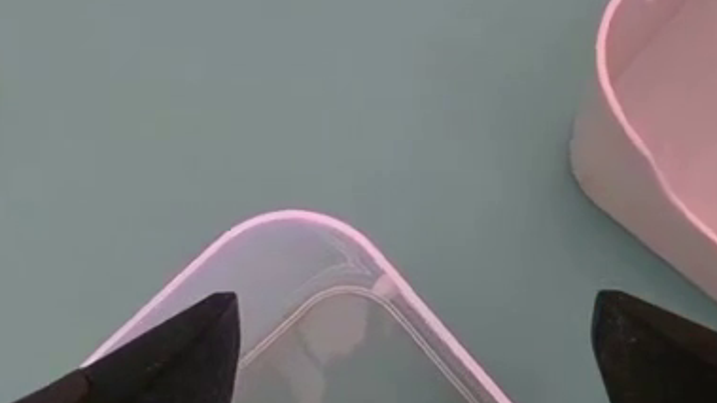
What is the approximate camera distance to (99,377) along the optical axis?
71 millimetres

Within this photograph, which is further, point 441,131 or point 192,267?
point 441,131

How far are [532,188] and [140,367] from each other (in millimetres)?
162

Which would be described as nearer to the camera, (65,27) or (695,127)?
(695,127)

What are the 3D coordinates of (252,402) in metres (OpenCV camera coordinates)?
(-0.037, 0.069, 0.210)

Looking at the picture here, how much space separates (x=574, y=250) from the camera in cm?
20.3

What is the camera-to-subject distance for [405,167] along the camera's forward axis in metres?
0.217

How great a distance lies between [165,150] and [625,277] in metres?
0.169

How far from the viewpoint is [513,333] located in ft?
0.661

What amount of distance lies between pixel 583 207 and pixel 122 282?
16.6 cm

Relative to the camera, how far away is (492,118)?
0.215 meters

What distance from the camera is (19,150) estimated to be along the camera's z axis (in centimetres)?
24.0

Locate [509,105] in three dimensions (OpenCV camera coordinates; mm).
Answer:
(53, -34, 215)

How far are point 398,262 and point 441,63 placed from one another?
73 millimetres

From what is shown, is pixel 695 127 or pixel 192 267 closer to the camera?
pixel 192 267

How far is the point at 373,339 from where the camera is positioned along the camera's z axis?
0.682 ft

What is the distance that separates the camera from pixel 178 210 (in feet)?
0.742
